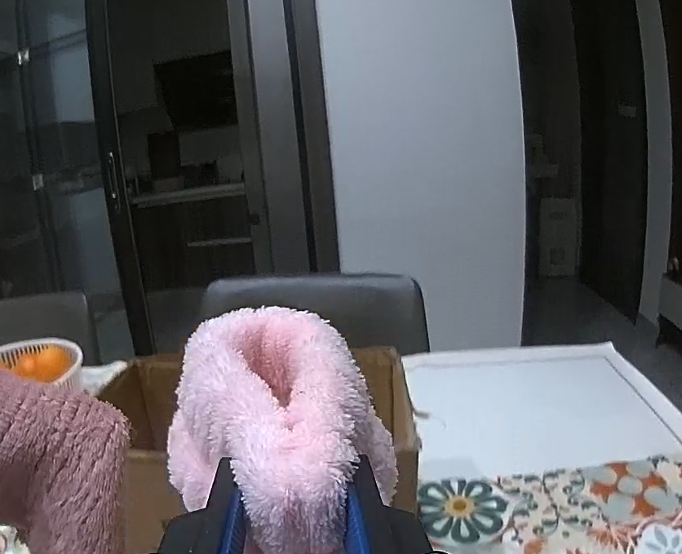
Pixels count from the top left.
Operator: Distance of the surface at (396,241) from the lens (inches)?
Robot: About 60.4 in.
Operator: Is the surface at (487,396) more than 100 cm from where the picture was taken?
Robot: No.
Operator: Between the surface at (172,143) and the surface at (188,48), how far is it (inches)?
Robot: About 29.1 in.
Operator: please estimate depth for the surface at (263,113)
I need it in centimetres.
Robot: About 163.8 cm.
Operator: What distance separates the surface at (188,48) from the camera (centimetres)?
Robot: About 329.0 cm.
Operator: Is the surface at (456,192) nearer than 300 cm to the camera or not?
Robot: Yes.
